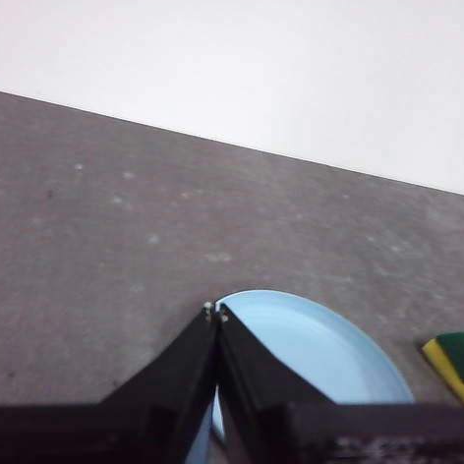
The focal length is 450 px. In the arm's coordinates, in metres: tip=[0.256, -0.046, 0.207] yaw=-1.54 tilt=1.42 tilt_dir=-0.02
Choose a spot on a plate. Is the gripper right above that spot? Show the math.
Plate: pixel (317, 352)
Spot straight below the gripper: below the image
Error right in the image: about 0.164 m
Error up in the image: about 0.215 m
Image right, in the arm's axes = (cos(yaw), sin(yaw)) = (cos(-1.54), sin(-1.54)) = (0.031, -1.000)
Image up, in the arm's axes = (-sin(yaw), cos(yaw)) = (1.000, 0.031)
Move = error right * image right + error up * image up = 0.164 * (0.031, -1.000) + 0.215 * (1.000, 0.031) = (0.220, -0.157) m
New position = tip + move = (0.256, -0.046) + (0.220, -0.157) = (0.476, -0.203) m
Length of the move = sqrt(0.220^2 + (-0.157)^2) = 0.270 m
Lined up (within 0.02 m)? 0.270 >= 0.02, so no
